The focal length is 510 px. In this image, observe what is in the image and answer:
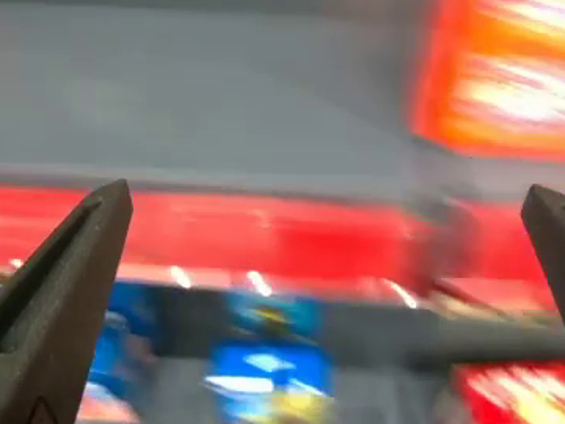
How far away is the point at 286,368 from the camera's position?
1.437 ft

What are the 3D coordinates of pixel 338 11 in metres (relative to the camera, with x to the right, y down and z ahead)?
(0.033, -0.118, 0.301)

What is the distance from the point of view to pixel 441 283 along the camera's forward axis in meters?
0.225

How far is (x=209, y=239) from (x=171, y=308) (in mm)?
322

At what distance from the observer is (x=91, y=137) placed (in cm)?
24.3

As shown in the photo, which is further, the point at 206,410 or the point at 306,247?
the point at 206,410

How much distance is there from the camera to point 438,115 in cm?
21.8

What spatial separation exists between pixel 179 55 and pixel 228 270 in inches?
4.90

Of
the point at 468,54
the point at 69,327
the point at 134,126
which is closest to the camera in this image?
the point at 69,327

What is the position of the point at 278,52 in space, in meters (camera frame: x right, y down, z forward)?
(-0.002, -0.087, 0.279)

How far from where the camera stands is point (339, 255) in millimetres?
224

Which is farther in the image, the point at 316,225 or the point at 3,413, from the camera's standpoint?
the point at 316,225

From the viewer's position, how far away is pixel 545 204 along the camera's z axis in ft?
0.365

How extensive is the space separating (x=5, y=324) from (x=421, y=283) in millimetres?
179

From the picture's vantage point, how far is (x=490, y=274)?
0.220 metres

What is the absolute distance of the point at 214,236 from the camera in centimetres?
22.5

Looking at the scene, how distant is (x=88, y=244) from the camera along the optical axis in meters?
0.099

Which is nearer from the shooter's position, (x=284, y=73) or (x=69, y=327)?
(x=69, y=327)

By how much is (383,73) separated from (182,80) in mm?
104

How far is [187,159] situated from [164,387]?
358 mm

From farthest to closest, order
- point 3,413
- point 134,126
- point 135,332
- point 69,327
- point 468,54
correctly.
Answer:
point 135,332
point 134,126
point 468,54
point 69,327
point 3,413

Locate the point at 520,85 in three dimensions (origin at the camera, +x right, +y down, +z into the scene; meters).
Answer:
(0.094, -0.050, 0.200)

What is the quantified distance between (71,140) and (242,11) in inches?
5.05
